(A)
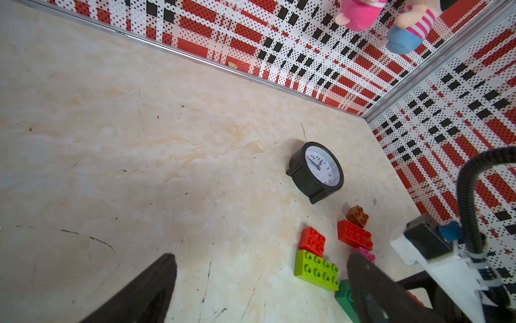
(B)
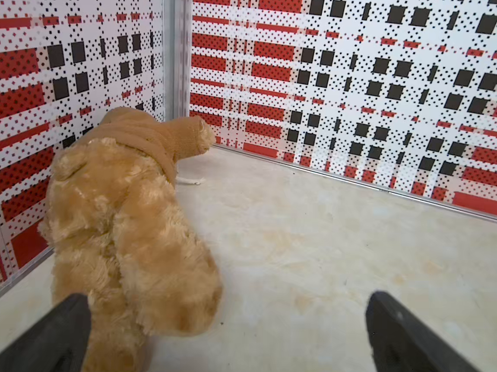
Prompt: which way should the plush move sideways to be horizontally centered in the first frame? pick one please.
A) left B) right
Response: A) left

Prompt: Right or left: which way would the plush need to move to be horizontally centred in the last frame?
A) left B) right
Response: B) right

